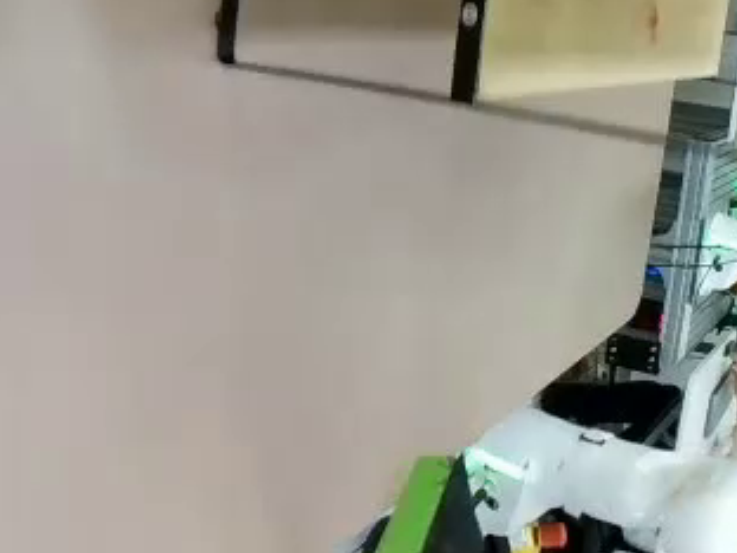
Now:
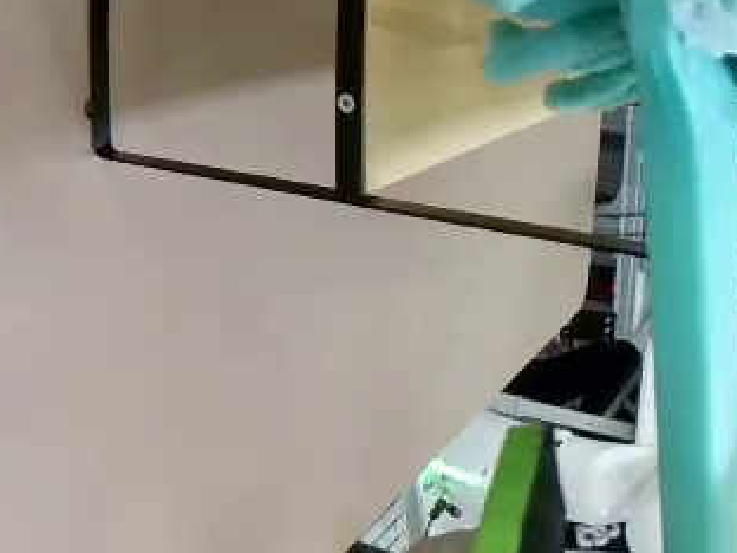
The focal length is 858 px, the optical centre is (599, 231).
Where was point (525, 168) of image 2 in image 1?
[594, 166]
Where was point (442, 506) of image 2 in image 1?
[482, 497]
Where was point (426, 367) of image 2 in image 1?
[486, 339]
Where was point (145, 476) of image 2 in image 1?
[218, 382]
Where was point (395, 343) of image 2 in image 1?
[461, 308]
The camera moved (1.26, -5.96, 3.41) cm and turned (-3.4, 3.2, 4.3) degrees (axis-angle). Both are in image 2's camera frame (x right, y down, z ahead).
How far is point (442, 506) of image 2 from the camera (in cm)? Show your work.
Same point in image 1: (482, 497)
Lens distortion: too large to triangulate
Depth by eye ≈ 106.2 cm
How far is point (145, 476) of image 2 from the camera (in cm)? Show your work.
Same point in image 1: (218, 382)
Lens distortion: too large to triangulate
Depth by eye ≈ 42.5 cm
